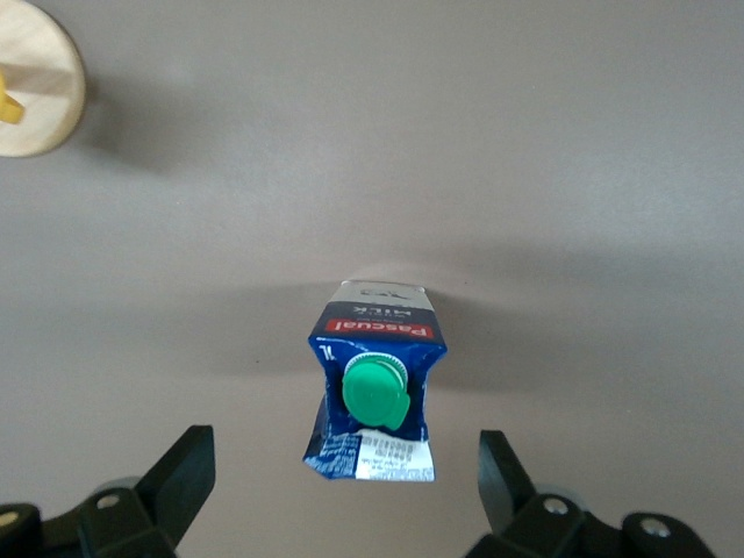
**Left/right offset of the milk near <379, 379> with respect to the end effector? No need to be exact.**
Right 12 mm.

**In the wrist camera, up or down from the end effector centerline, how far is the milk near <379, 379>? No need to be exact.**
Up 14 mm.

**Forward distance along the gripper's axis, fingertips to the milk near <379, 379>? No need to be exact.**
Approximately 46 mm.

